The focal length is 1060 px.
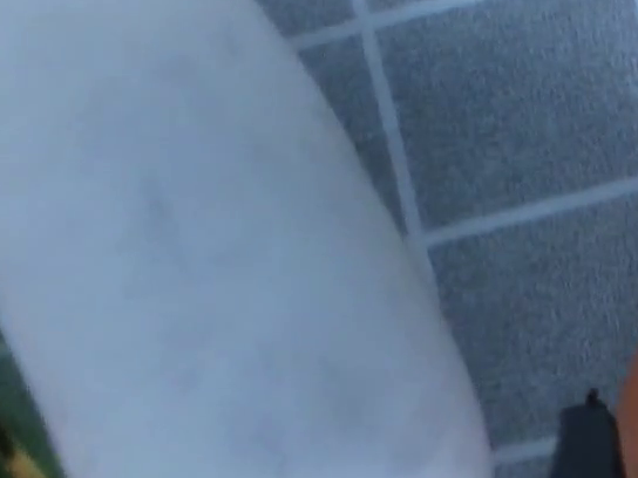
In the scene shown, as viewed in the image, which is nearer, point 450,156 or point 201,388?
point 201,388

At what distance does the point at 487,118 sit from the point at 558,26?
0.021 m

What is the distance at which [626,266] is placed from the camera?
18.0 centimetres

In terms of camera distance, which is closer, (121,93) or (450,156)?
(121,93)

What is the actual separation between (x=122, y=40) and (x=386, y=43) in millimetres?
58

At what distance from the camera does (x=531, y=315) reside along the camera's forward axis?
0.606 ft

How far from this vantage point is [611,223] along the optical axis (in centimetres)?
18.0

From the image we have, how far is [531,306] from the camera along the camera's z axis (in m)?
0.185

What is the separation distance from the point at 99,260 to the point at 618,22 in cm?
9.5

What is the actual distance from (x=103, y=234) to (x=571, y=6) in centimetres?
8.9

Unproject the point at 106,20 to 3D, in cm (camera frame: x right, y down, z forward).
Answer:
(-2.9, -3.0, 15.3)

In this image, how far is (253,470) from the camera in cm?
13.8

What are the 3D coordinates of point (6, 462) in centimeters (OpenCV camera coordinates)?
(-4.6, 3.4, 17.2)

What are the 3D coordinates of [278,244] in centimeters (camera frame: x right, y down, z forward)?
(-0.5, 0.1, 14.3)

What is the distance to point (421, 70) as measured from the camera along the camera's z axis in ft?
0.629

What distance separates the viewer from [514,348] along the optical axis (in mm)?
186

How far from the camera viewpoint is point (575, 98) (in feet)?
0.600

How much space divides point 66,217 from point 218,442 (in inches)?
1.49

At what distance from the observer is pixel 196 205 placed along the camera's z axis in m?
0.144

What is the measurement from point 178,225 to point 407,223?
58 millimetres
